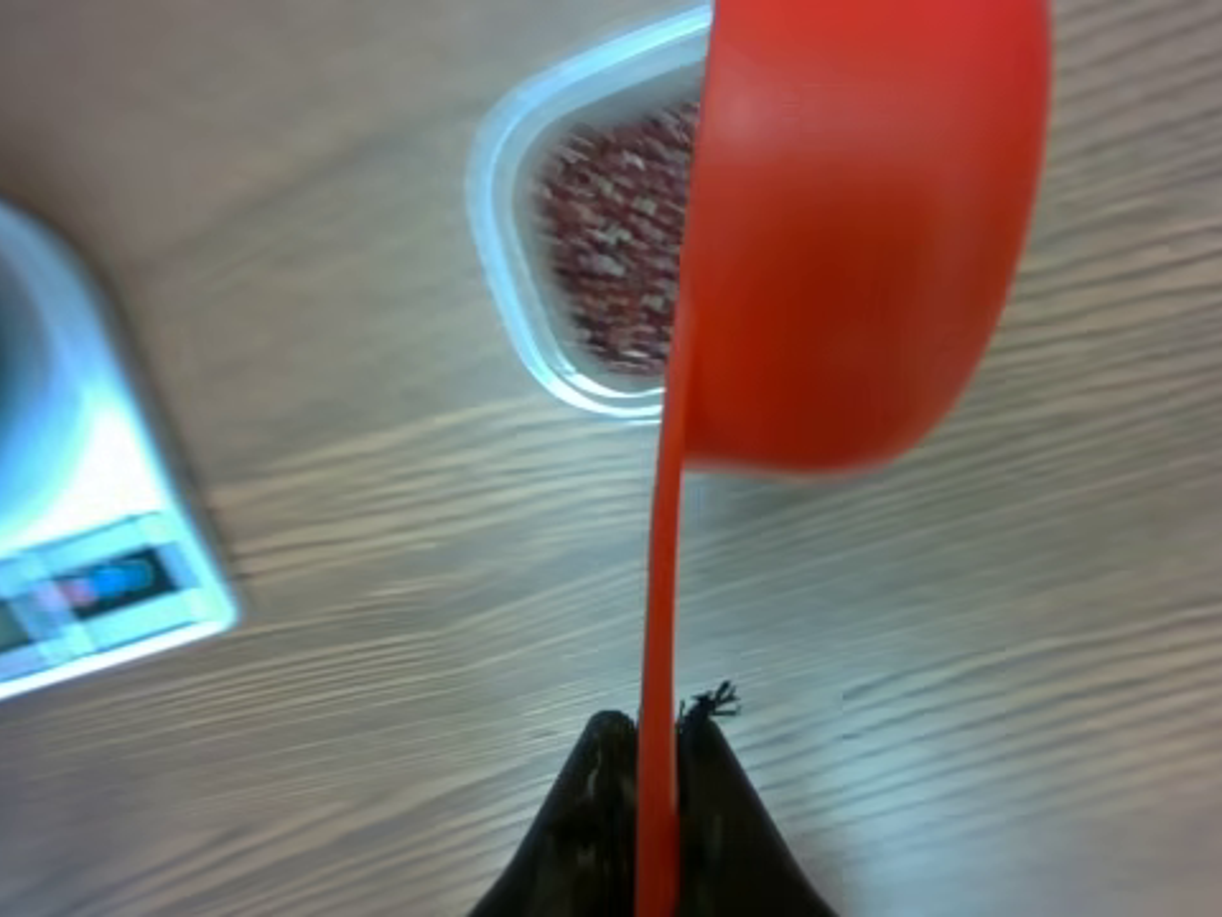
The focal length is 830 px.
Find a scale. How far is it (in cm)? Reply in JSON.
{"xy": [54, 576], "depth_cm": 36.1}
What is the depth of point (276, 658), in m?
0.384
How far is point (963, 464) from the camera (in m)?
0.345
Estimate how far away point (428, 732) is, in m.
0.386
